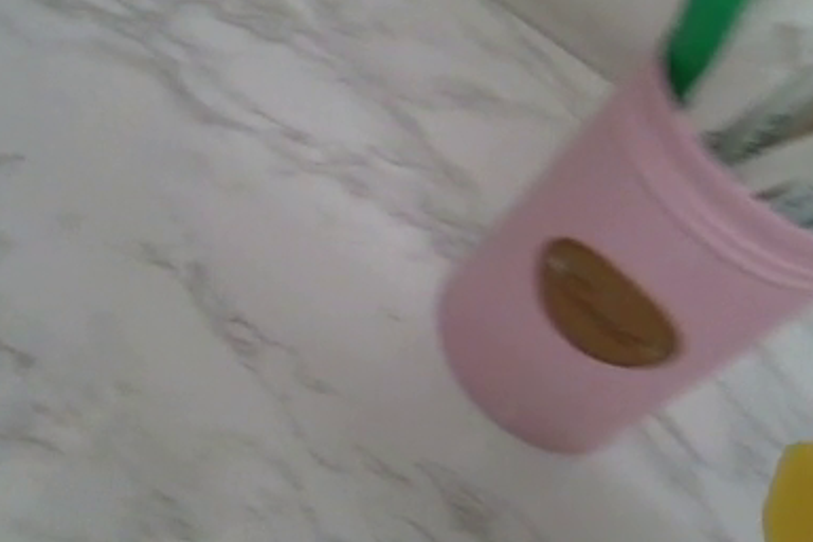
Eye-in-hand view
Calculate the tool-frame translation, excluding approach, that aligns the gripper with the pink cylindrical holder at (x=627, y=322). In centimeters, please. To line the gripper up with the pink cylindrical holder at (x=627, y=322) in its own frame, it should move 9.4 centimeters right and 10.0 centimeters down.
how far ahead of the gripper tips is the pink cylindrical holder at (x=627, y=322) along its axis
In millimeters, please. Counting only the direction the gripper points, the pink cylindrical holder at (x=627, y=322) is ahead of the jaw tips by 166 millimeters.
